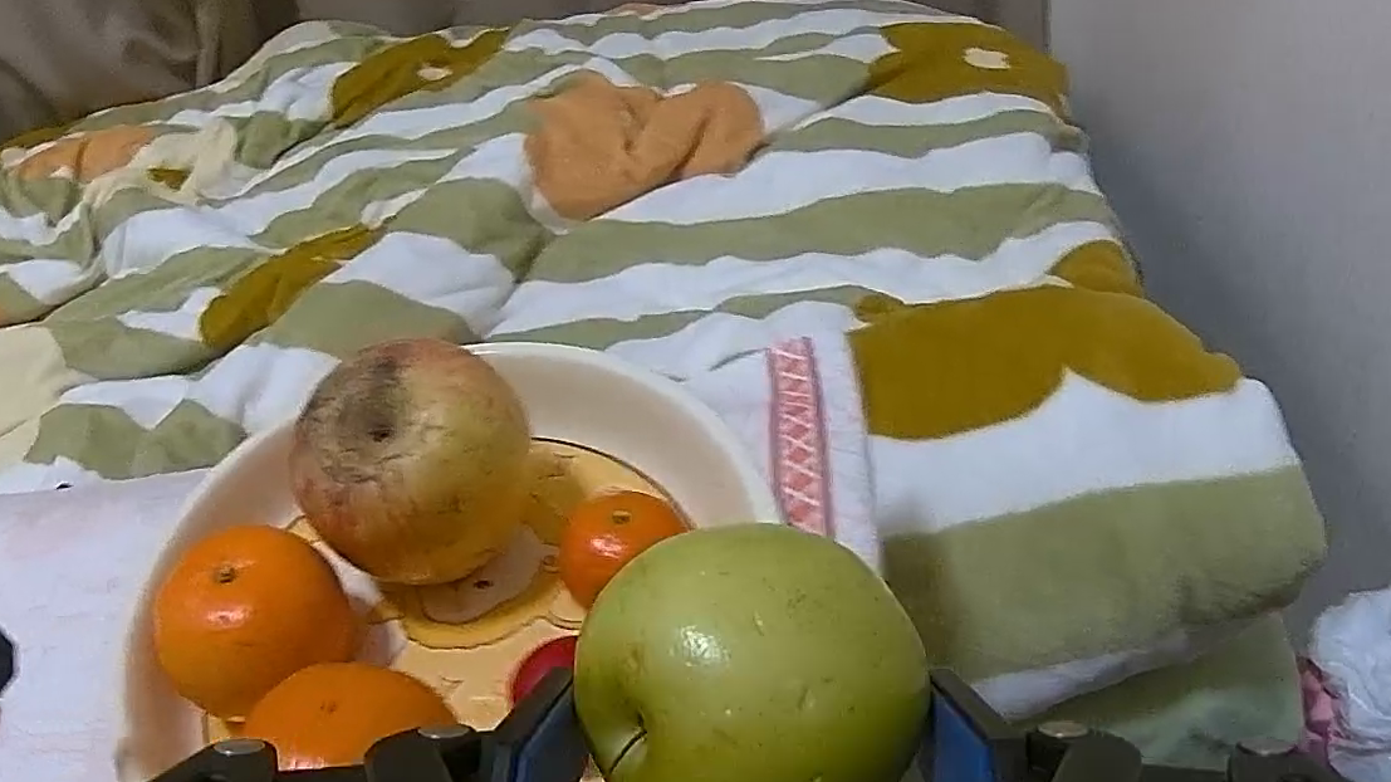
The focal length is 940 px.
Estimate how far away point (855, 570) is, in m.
0.128
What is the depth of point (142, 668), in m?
0.232
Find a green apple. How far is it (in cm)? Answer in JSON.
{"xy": [749, 680], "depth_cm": 11.4}
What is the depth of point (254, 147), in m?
0.958
